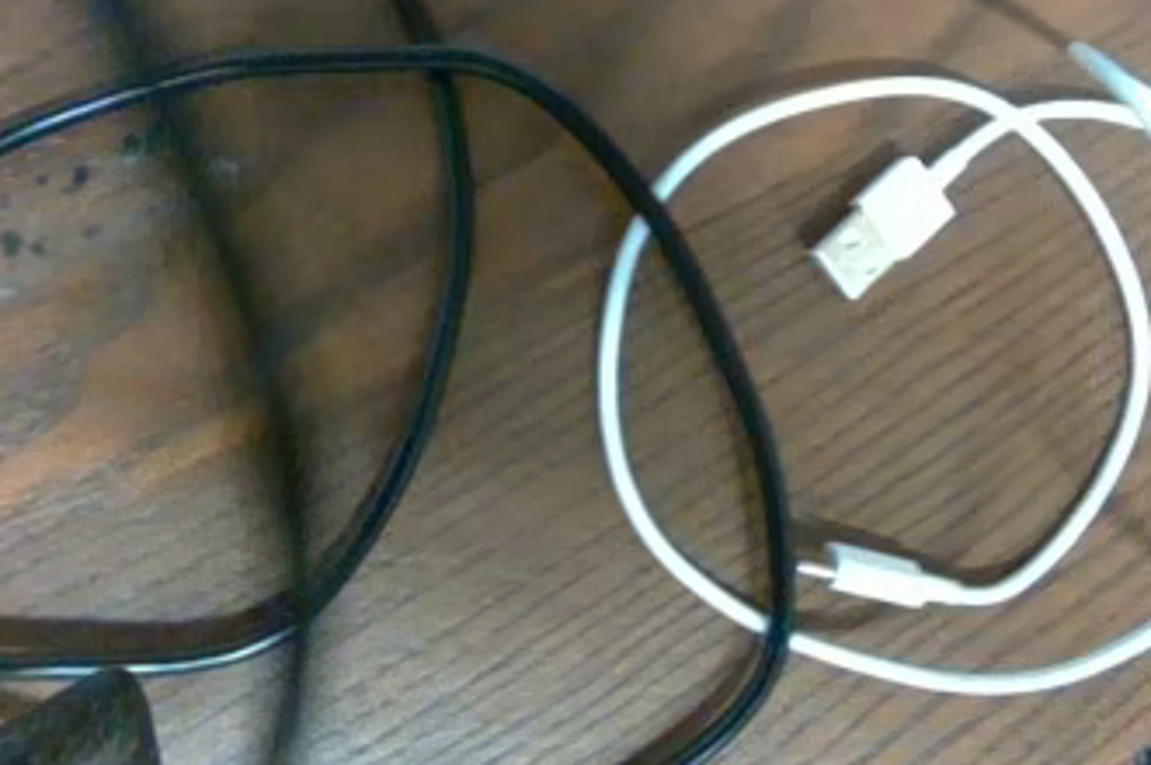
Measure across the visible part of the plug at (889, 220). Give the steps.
Real span ≈ 2.6 cm
Endpoints: (830, 274), (936, 179)
Apparent span = sqrt((936 - 830)^2 + (274 - 179)^2) = 142 px
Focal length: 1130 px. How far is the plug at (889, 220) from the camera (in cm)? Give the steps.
Depth = focal length * real span / apparent span = 1130 * 2.6 / 142 = 20.7 cm
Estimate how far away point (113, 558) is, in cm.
18.1
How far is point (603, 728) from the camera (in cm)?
19.1
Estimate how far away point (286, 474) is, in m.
0.187
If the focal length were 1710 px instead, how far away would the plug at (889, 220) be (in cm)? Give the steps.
Depth = focal length * real span / apparent span = 1710 * 2.6 / 142 = 31.3 cm
